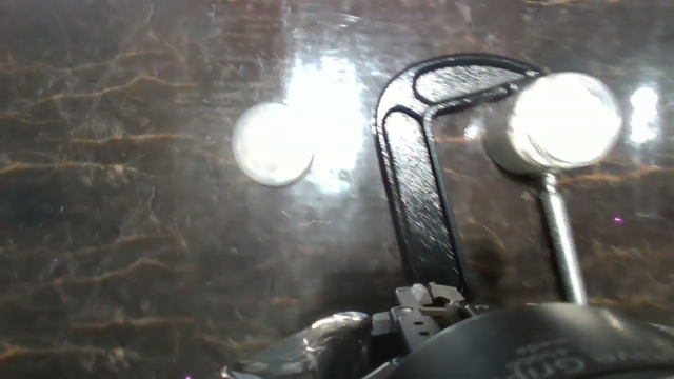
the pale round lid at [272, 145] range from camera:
37.2 cm
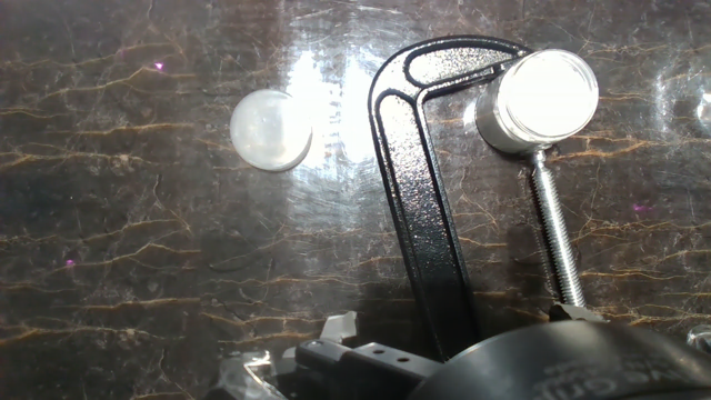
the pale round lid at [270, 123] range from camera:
40.6 cm
